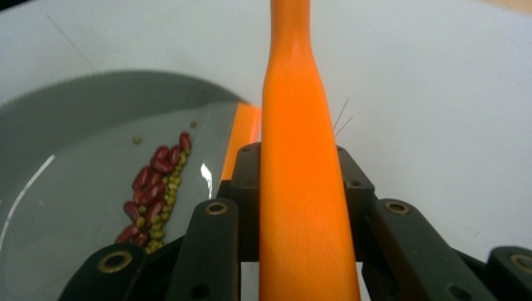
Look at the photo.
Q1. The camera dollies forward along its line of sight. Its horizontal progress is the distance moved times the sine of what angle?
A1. 34°

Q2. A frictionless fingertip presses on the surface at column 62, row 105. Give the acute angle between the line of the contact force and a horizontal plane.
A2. 23°

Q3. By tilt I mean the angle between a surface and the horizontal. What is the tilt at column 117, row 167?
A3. 0°

